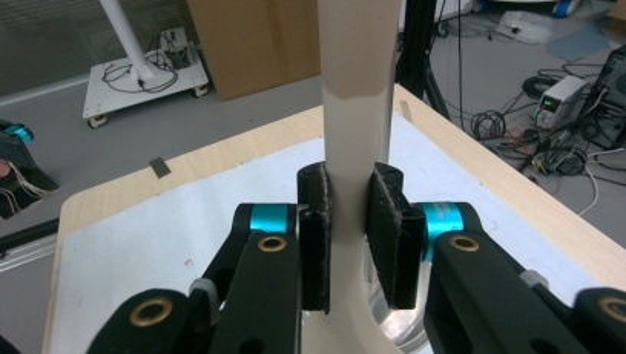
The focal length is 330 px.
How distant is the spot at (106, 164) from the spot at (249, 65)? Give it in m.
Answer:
0.86m
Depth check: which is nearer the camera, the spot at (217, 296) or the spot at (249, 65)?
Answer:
the spot at (217, 296)
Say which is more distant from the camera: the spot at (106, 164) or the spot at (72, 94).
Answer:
the spot at (72, 94)
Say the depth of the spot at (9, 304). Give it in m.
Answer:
1.10m
